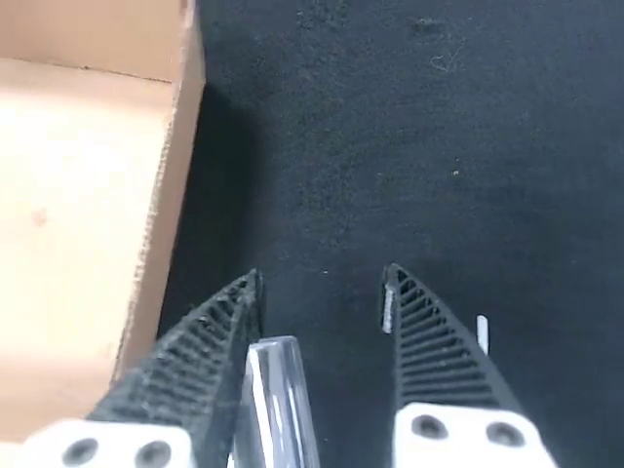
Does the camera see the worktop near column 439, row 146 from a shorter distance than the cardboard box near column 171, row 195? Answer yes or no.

no

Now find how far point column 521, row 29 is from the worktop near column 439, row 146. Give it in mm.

about 85 millimetres

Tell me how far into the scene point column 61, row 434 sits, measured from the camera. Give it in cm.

about 7.4 centimetres

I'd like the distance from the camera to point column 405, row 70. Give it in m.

about 0.216 metres

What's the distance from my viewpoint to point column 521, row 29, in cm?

about 22.9 centimetres

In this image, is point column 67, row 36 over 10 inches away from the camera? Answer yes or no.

no

